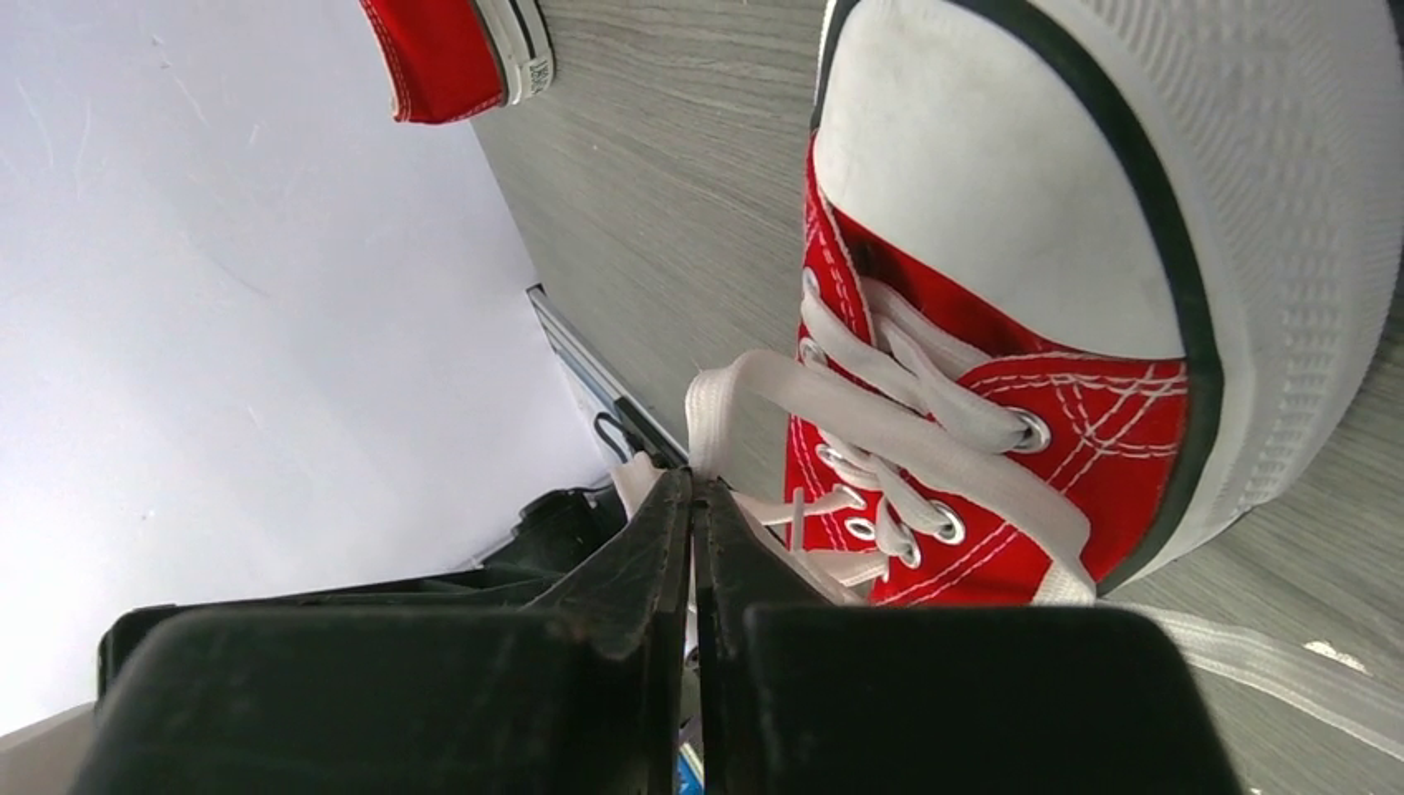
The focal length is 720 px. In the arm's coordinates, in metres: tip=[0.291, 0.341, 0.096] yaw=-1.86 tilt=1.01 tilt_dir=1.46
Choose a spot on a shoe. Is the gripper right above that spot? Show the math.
Shoe: pixel (994, 201)
Going straight down, the gripper lands at: (976, 316)
Gap right in the picture ≈ 0.017 m
Gap up in the picture ≈ 0.074 m
Picture right, in the arm's axes = (cos(yaw), sin(yaw)) = (cos(-1.86), sin(-1.86)) = (-0.285, -0.958)
Picture up, in the arm's axes = (-sin(yaw), cos(yaw)) = (0.958, -0.285)
Move = gap right × picture right + gap up × picture up = 0.017 × (-0.285, -0.958) + 0.074 × (0.958, -0.285) = (0.066, -0.037) m
Goal = tip + move = (0.291, 0.341) + (0.066, -0.037) = (0.357, 0.304) m
Length of the move = √(0.066² + (-0.037)²) = 0.076 m
Lined up (within 0.02 m)? 0.076 ≥ 0.02, so no
